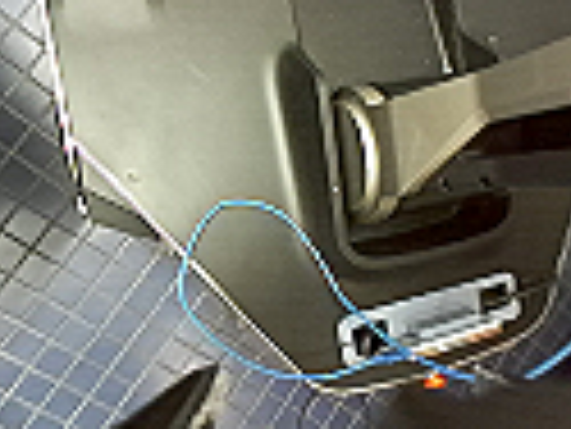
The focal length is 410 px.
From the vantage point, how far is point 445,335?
1.330 ft

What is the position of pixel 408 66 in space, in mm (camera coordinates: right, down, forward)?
(139, -168, 470)

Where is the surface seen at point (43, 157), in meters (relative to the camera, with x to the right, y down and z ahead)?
(-0.363, -0.086, 0.602)

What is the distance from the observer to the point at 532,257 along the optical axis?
47.6 cm

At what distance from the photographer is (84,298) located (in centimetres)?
63.6

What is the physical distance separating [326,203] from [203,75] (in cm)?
16.3

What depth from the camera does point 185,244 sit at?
362mm

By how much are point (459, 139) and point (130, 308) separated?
22.67 inches

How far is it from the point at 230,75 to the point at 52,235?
0.416m

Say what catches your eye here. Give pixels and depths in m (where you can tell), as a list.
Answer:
- jointed bar (495, 107): 0.228 m
- small orange light (431, 381)
- thin blue cable (194, 239)
- white-framed port (431, 326): 0.433 m

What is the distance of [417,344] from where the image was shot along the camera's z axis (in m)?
0.401

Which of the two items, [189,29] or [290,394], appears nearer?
[189,29]

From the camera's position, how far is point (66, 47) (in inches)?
13.83

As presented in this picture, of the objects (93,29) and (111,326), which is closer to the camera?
(93,29)

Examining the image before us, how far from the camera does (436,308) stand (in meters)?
0.437

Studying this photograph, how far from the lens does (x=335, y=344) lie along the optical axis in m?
0.407

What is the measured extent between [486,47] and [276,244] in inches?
12.22
